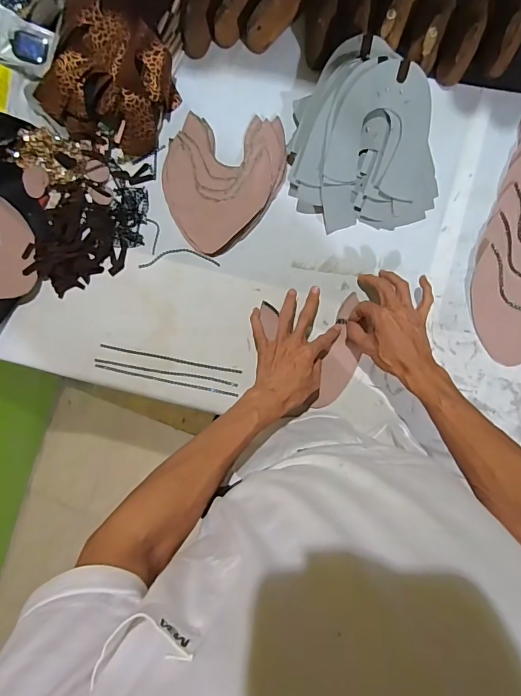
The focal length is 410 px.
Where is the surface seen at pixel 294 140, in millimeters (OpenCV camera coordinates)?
(51, -312, 603)

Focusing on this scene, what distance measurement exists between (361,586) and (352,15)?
695 mm

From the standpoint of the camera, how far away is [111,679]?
0.23 m

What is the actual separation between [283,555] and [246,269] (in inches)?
17.77

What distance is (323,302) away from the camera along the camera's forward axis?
64.5cm

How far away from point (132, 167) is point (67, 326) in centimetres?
28.2

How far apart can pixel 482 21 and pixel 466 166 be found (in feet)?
0.62

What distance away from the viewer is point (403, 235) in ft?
2.05

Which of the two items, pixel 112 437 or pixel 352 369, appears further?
pixel 112 437

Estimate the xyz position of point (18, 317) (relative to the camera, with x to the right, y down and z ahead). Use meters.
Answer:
(-0.402, -0.054, 0.684)

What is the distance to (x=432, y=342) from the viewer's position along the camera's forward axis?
24.78 inches

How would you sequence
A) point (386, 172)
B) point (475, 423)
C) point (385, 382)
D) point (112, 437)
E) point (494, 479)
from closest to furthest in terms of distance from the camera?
point (494, 479) < point (475, 423) < point (386, 172) < point (385, 382) < point (112, 437)

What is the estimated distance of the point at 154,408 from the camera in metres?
1.48

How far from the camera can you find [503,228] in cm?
61.0

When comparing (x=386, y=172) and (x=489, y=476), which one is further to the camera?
(x=386, y=172)

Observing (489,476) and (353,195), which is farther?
(353,195)

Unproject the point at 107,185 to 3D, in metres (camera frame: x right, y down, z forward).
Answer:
(-0.250, -0.268, 0.662)

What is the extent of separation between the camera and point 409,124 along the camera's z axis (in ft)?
1.80

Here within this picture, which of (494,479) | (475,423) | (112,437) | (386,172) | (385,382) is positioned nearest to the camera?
(494,479)

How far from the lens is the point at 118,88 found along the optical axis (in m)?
0.59

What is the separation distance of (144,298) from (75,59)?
36.2 centimetres

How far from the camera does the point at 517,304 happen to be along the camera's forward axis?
0.61 meters

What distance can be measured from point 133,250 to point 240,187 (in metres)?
0.20
